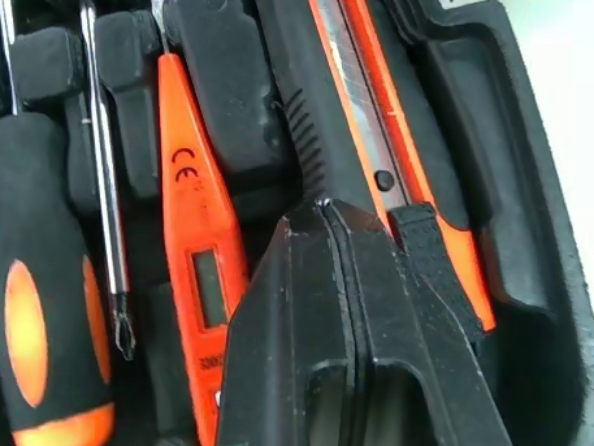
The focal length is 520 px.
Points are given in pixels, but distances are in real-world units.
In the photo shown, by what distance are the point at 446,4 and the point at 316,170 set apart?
2.11 inches

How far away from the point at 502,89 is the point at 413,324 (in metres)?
0.072

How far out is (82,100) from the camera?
0.130 metres

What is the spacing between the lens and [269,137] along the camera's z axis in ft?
0.399

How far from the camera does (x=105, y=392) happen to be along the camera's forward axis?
119 millimetres

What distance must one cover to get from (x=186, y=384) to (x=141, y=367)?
0.012 meters

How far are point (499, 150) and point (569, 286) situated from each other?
0.032 metres

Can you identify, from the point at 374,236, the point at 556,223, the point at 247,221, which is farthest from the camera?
the point at 247,221

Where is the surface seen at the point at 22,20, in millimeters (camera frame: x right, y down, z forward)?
(-80, -59, 143)

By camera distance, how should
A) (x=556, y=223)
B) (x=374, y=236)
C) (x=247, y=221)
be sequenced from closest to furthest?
(x=374, y=236)
(x=556, y=223)
(x=247, y=221)

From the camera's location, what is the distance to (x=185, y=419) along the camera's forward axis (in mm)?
119

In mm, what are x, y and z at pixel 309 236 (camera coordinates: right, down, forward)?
(2, 2, 79)

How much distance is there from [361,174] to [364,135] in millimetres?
12

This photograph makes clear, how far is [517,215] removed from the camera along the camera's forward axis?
111 millimetres

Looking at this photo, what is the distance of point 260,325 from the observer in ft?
0.213

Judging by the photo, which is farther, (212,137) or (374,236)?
(212,137)

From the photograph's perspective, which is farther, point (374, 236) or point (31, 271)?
point (31, 271)

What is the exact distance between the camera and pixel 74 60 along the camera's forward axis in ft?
0.420

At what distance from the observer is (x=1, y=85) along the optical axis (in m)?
0.131

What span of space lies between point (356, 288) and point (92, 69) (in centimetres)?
9.9

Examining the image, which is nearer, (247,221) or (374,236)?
(374,236)

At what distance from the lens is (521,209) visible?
111 mm

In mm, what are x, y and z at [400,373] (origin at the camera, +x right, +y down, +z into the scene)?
(12, 17, 59)
